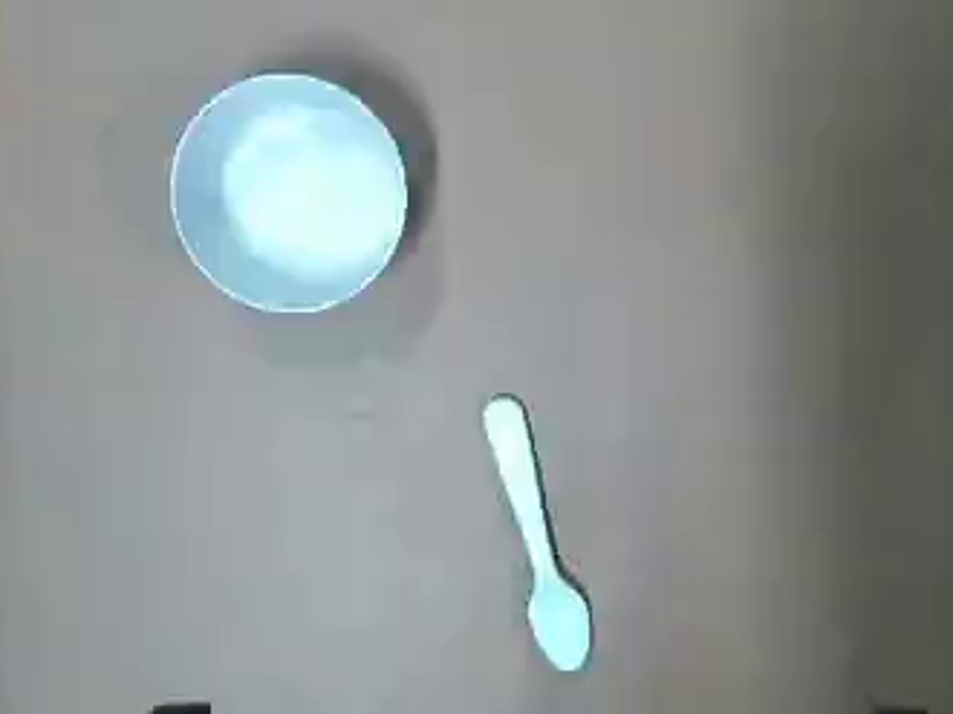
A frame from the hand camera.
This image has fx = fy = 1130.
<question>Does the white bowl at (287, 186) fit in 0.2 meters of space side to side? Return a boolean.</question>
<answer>true</answer>
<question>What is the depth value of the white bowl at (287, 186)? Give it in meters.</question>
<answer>In camera coordinates, the white bowl at (287, 186) has a depth of 0.599 meters.</answer>
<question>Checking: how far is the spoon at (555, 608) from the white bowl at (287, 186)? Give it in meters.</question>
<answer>Measured point to point, the spoon at (555, 608) and the white bowl at (287, 186) are 0.276 meters apart.</answer>
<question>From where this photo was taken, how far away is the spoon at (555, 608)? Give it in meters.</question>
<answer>Relative to the camera, the spoon at (555, 608) sits at a depth of 0.636 meters.</answer>
